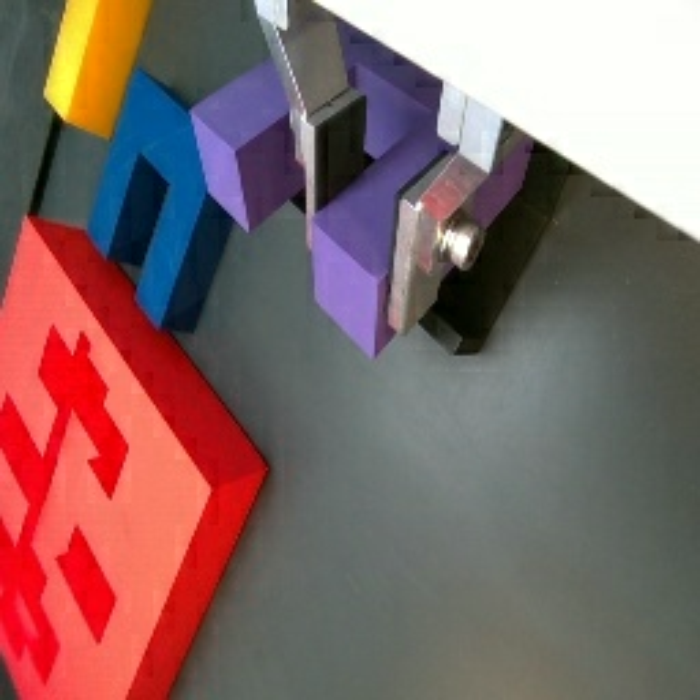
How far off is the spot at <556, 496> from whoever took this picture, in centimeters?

About 20.0 cm from the camera.

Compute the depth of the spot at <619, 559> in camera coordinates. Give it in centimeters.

About 18.8 cm.

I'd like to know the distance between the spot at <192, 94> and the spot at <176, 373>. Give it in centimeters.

Close to 15.3 cm.

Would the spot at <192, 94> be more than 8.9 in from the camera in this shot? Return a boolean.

True

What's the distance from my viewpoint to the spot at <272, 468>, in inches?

The depth is 10.9 in.

